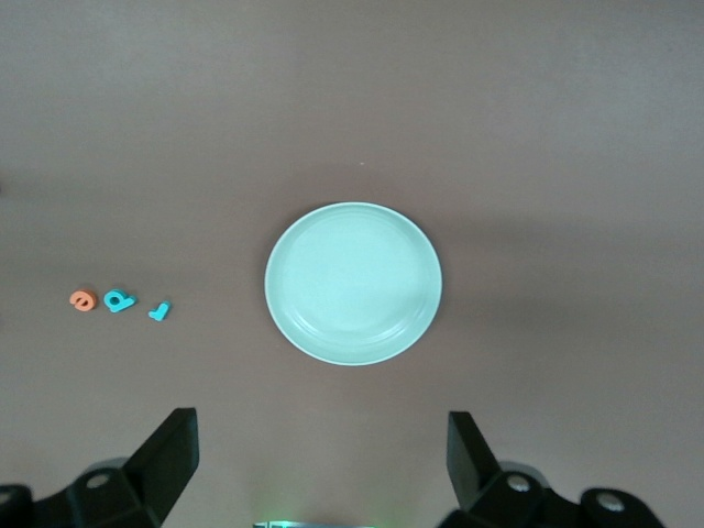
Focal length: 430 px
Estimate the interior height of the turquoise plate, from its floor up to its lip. ~2 centimetres
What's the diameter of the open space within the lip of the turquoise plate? ~19 centimetres
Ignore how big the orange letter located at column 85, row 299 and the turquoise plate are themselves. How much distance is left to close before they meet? ~21 centimetres
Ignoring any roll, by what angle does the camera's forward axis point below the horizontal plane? ~71 deg
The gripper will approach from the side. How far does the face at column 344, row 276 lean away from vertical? ~90 deg
